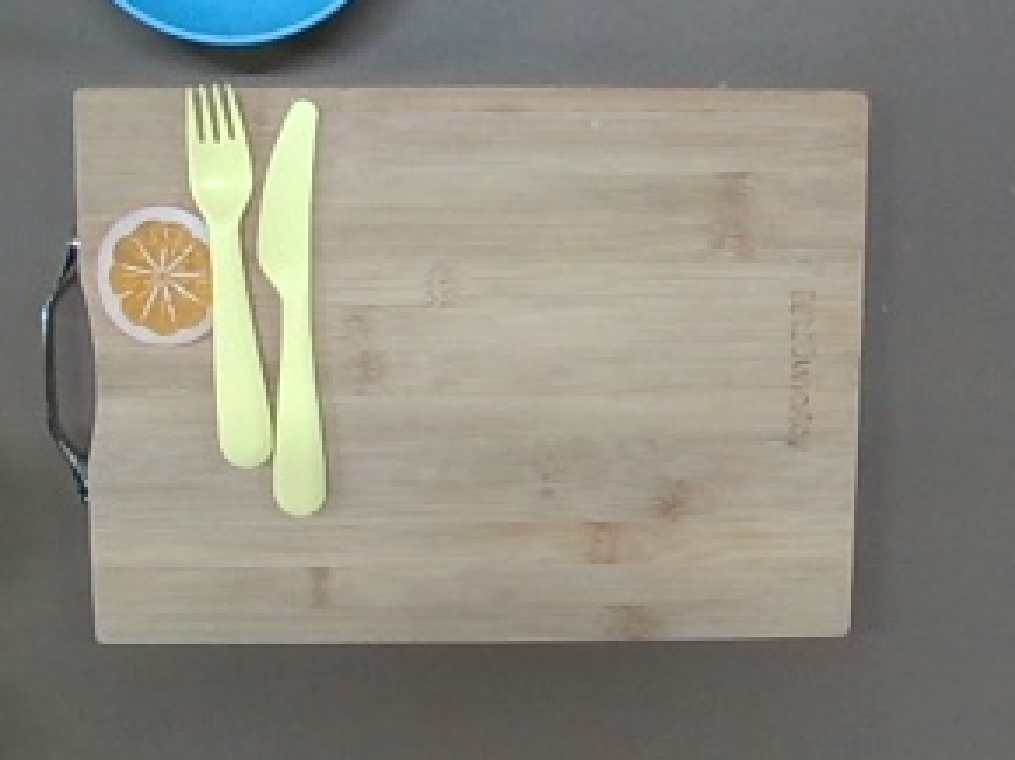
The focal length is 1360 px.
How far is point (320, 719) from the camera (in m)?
0.60
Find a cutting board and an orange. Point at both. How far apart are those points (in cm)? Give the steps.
Cutting board: pixel (589, 323), depth ≈ 57.0 cm
Orange: pixel (152, 260), depth ≈ 55.5 cm
Offset in the image plane ≈ 18.2 cm
Depth offset = 57.0 − 55.5 = 1.5 cm
Total distance = √(offset in the image plane² + depth offset²) = √(18.2² + 1.5²) = 18.3 cm
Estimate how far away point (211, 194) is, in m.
0.55
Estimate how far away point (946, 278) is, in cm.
58.9
